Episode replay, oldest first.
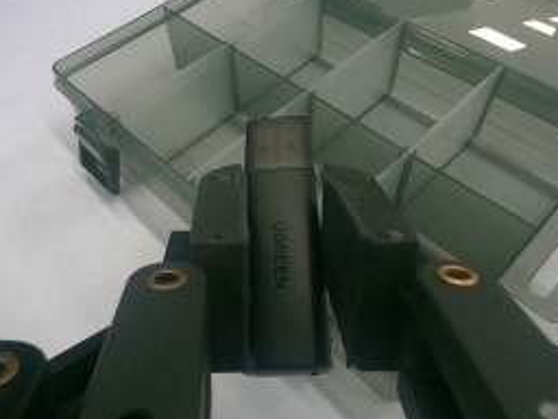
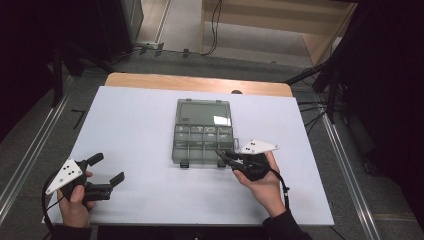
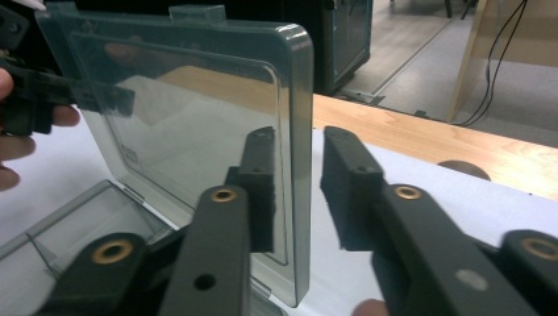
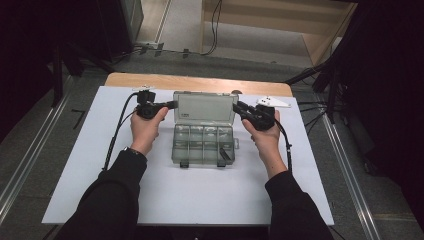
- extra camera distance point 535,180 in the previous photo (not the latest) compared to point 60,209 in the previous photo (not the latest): 0.040 m.
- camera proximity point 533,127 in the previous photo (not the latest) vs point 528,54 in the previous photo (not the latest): Point 528,54 in the previous photo (not the latest).
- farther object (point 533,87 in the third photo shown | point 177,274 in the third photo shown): Point 533,87 in the third photo shown.
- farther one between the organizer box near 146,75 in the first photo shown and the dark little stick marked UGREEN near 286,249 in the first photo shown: The organizer box.
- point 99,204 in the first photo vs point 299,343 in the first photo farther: Point 99,204 in the first photo.
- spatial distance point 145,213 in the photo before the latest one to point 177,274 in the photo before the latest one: 0.195 m.
